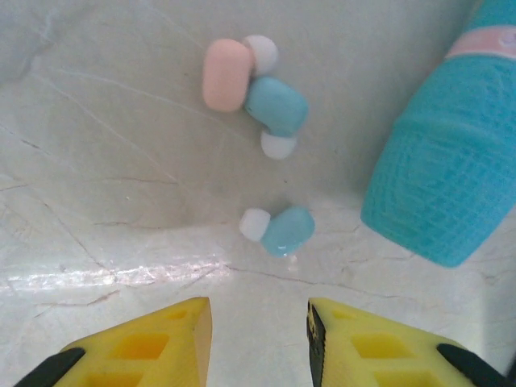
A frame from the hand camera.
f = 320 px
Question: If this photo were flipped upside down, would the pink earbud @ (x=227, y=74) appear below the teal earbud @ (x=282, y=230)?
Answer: Yes.

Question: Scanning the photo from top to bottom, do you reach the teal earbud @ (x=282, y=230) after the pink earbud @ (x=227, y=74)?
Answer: Yes.

